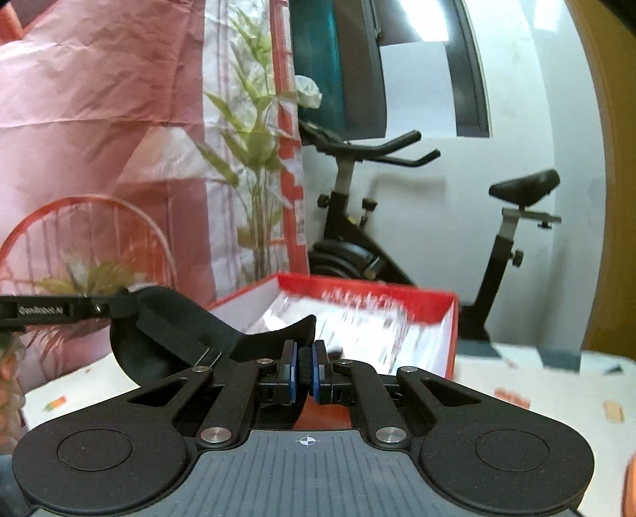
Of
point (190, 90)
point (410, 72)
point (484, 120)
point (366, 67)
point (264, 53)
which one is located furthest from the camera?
point (366, 67)

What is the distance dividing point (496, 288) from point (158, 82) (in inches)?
40.99

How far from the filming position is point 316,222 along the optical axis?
1092 millimetres

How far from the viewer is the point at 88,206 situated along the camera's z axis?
1.329ft

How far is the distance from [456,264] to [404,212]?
0.979ft

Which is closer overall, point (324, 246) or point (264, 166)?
point (264, 166)

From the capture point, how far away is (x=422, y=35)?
3.178 feet

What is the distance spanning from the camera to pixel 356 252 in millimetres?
1004

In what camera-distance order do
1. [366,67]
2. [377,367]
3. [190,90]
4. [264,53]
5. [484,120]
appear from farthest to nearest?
[366,67], [484,120], [264,53], [190,90], [377,367]

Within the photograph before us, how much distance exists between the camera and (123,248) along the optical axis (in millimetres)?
485

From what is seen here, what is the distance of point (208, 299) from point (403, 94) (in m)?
1.206

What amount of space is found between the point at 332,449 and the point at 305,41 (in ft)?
6.255

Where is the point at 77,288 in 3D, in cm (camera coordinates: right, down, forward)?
(-40.1, 2.1, 40.7)

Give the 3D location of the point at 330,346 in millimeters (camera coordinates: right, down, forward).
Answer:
(32, 90, 373)

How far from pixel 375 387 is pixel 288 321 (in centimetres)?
32.6

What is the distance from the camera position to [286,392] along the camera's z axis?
0.316ft

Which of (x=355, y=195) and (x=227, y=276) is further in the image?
(x=355, y=195)

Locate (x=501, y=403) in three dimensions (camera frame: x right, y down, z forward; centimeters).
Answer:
(5.5, 3.6, 6.5)

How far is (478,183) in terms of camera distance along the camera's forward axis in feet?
3.128

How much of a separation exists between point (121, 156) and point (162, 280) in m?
0.270

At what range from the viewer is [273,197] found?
829mm

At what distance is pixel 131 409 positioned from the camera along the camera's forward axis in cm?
6.4

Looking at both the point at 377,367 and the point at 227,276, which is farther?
the point at 227,276
